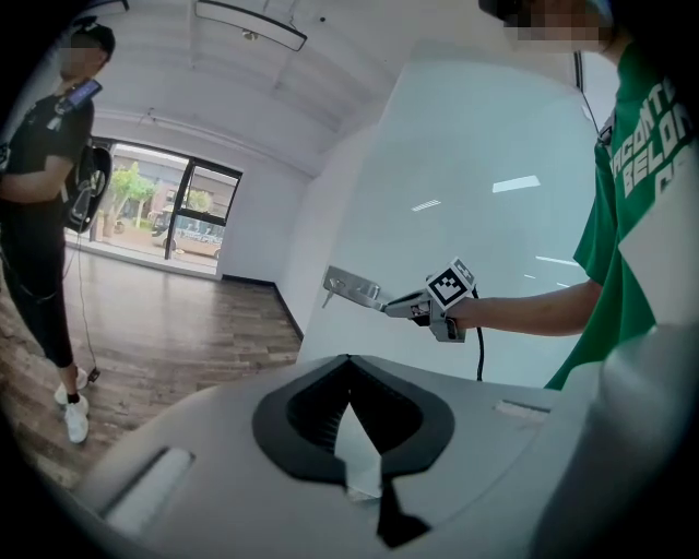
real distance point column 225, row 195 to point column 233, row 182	25 cm.
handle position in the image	column 353, row 288
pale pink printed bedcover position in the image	Can't see any pale pink printed bedcover.
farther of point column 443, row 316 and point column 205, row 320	Point column 205, row 320.
